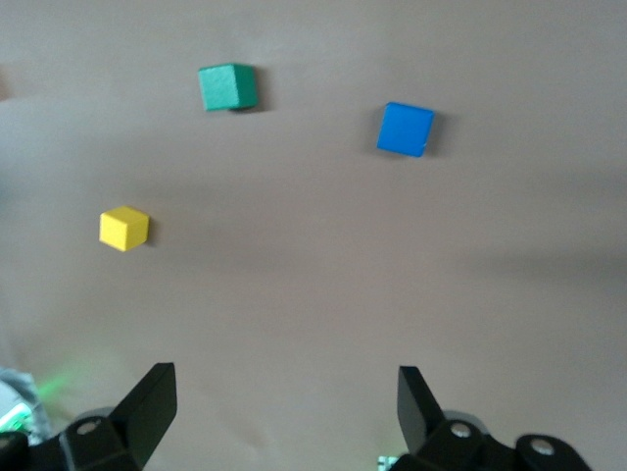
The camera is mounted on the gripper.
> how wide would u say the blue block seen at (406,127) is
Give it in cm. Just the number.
5.0
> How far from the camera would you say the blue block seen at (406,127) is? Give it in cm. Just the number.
40.6
